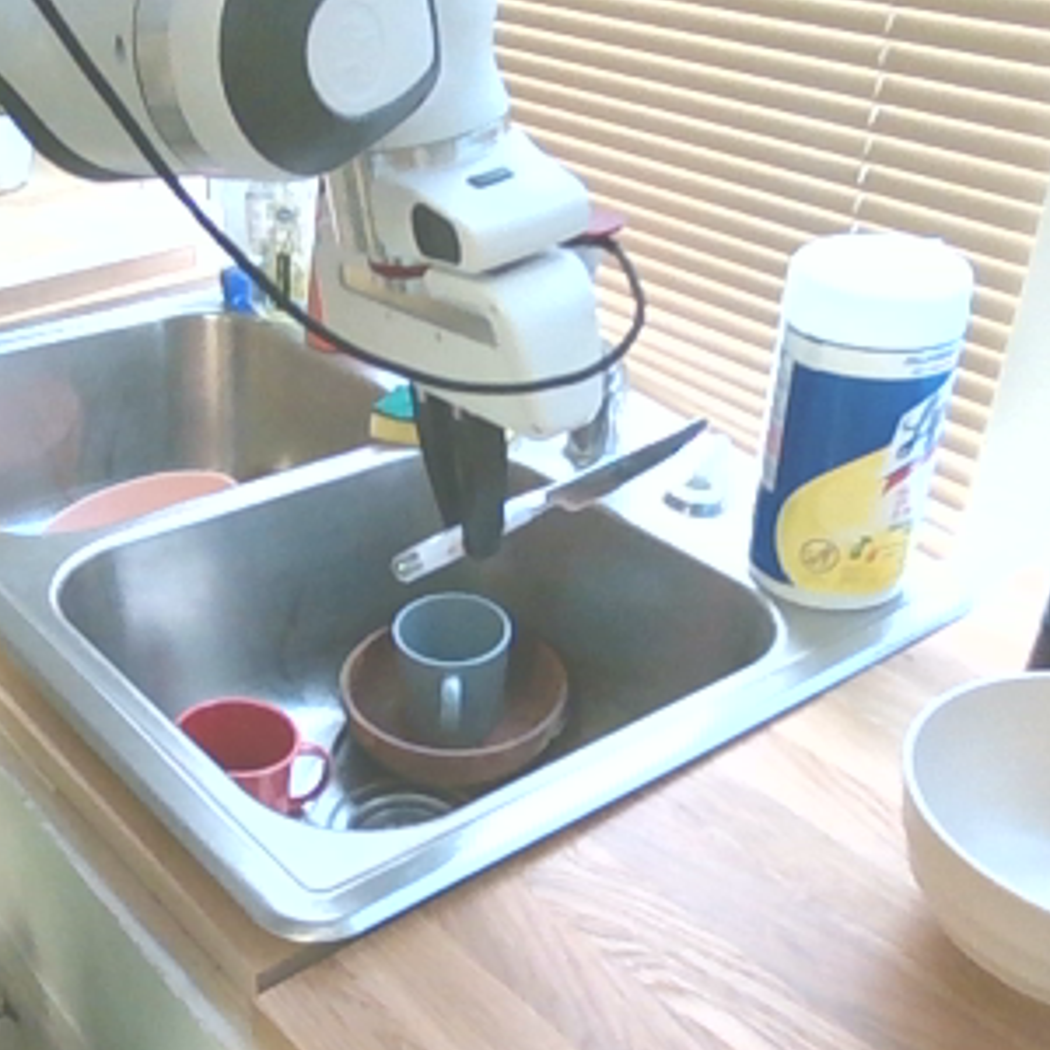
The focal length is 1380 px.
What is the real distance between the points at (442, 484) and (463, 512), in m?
0.020
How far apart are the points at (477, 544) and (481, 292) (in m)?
0.172
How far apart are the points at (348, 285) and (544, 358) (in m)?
0.163
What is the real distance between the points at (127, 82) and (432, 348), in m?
0.192
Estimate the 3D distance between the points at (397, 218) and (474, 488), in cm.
15.2
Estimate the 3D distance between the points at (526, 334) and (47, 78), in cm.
21.8
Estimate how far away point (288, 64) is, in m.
0.492
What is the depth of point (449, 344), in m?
0.646
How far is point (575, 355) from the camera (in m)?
0.603
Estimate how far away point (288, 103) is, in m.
0.500
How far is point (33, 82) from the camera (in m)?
0.549
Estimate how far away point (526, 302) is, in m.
0.586
